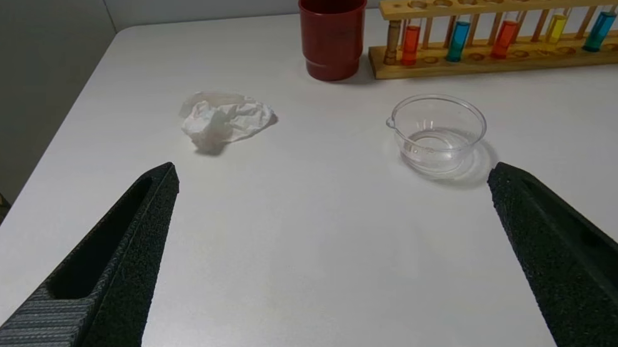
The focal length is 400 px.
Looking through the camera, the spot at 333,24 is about 46 cm away.
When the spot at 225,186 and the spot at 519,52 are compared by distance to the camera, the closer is the spot at 225,186.
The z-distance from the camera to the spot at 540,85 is 49 cm.
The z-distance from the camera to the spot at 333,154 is 42 cm.
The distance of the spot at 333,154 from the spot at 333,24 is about 16 cm.
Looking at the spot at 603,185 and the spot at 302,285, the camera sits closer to the spot at 302,285.
